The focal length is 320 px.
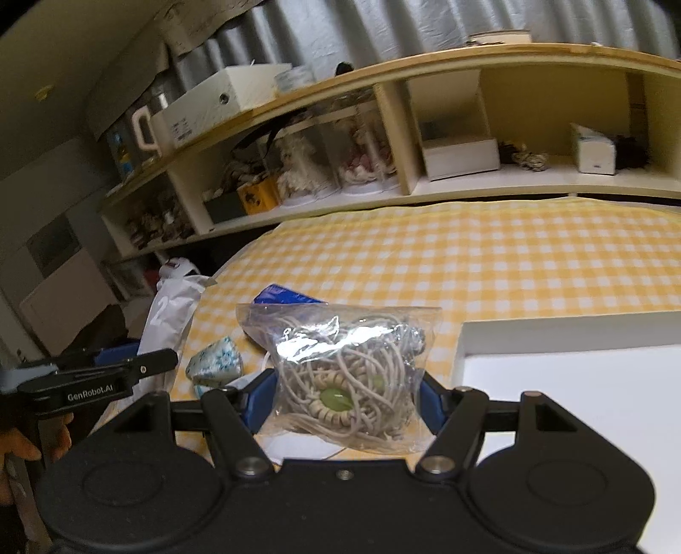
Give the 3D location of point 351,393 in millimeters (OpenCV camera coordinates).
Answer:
(2, 42, 131)

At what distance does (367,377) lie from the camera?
5.19 inches

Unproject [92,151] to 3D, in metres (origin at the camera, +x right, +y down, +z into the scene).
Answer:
(-1.697, -0.959, 1.434)

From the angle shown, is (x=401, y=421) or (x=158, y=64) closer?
(x=401, y=421)

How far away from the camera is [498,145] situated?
2.092 feet

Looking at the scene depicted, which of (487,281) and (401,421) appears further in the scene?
(487,281)

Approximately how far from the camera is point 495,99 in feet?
2.00

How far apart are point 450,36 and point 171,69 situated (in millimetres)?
1036

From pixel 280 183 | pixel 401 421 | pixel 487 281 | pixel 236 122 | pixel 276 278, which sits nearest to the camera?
pixel 401 421

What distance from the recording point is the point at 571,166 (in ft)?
1.78

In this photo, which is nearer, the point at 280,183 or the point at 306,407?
the point at 306,407

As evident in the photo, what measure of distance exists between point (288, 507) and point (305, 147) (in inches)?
32.53

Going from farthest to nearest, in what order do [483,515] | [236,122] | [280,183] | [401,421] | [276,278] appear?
[280,183]
[236,122]
[276,278]
[401,421]
[483,515]

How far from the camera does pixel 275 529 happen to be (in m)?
0.04

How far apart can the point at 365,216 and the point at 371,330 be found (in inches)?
21.72

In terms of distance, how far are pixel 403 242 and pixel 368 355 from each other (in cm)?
43.3

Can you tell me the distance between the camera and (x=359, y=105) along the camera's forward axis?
0.59 metres

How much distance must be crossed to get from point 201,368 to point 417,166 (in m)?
0.61

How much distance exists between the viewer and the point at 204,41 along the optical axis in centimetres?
78.8

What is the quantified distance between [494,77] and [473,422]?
0.81 metres

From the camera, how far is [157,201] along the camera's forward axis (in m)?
1.27

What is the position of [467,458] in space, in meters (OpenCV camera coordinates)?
(0.028, 0.038, 0.063)

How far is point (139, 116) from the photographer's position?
71.4 cm
